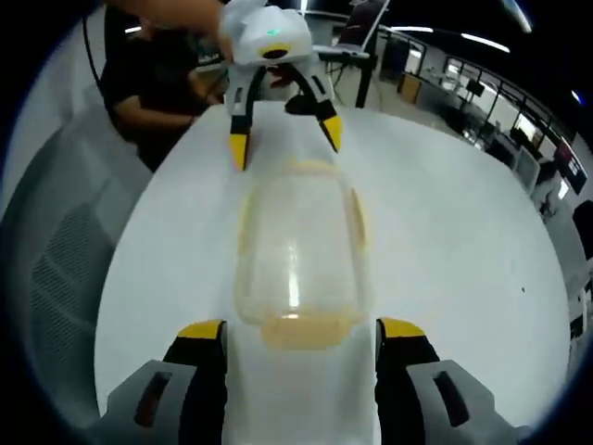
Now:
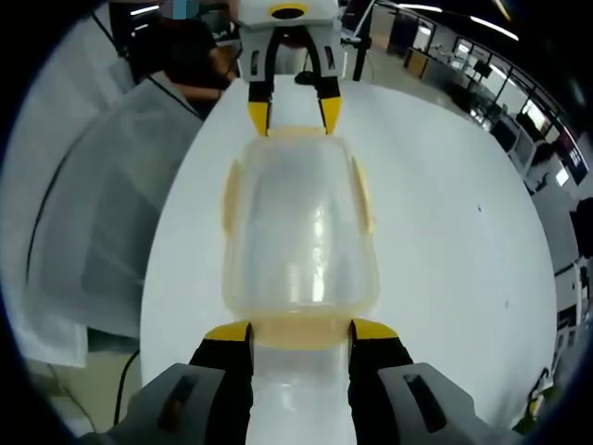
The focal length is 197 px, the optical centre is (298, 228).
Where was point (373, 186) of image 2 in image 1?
[417, 316]
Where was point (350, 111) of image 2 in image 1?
[367, 158]
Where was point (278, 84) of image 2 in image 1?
[262, 115]
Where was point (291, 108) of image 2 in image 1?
[277, 155]
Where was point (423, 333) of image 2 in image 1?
out of view
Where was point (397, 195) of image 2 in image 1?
[446, 320]
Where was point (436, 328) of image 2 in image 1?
out of view
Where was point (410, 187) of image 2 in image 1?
[461, 297]
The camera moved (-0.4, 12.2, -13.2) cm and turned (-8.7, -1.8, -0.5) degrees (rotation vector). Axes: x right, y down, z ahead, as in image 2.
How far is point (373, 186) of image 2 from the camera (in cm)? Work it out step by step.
In image 1: (417, 316)
Lens distortion: too large to triangulate
Depth by eye ≈ 28.0 cm
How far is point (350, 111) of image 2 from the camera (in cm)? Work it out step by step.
In image 1: (367, 158)
Lens distortion: too large to triangulate
Depth by eye ≈ 38.6 cm
